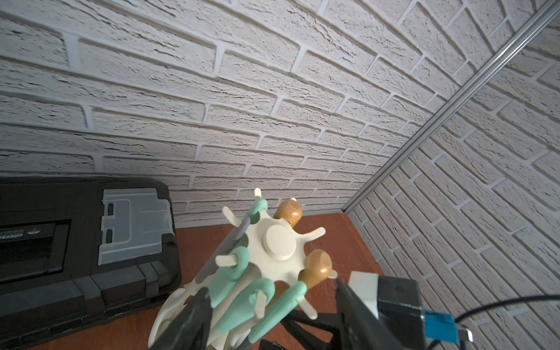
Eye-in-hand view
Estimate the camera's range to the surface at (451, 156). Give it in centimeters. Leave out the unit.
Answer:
62.1
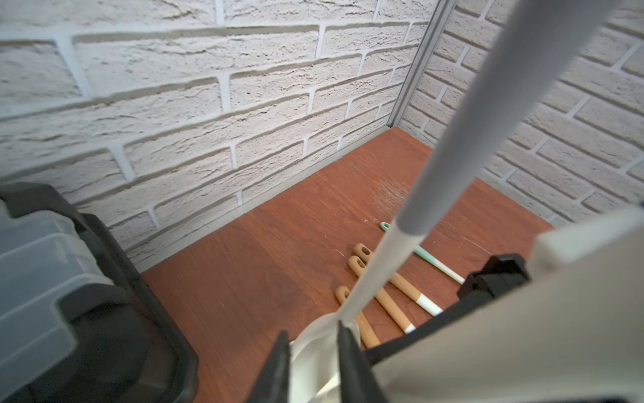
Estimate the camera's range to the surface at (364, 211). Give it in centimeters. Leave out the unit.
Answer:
47.2
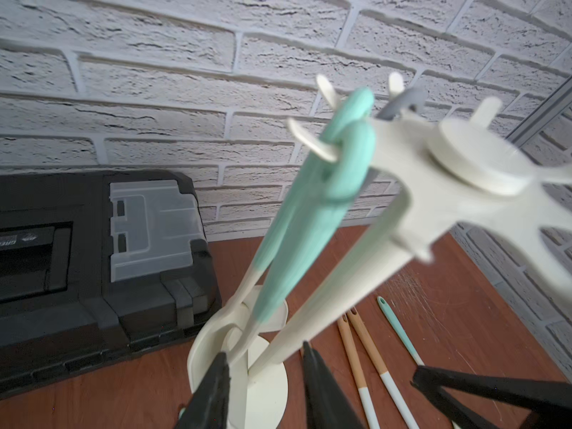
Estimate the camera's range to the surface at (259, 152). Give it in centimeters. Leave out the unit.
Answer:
40.7
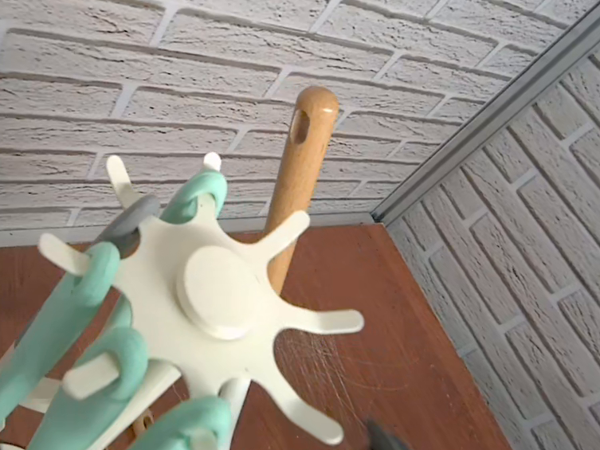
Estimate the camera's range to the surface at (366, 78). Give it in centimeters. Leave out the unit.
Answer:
65.4
